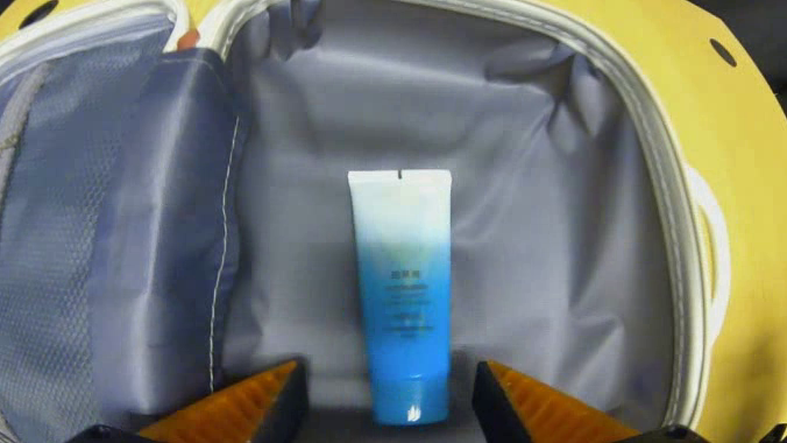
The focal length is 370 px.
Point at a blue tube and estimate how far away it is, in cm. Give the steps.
Location: (402, 296)
Edges: (359, 297), (452, 297)
Apparent size = 452 - 359 = 93 px
True size: about 3.8 cm
Distance from the camera = focal length * true size / apparent size = 370 * 3.8 / 93 = 15.1 cm
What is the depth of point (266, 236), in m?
0.15
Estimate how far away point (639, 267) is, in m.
0.14
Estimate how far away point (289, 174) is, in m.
0.16
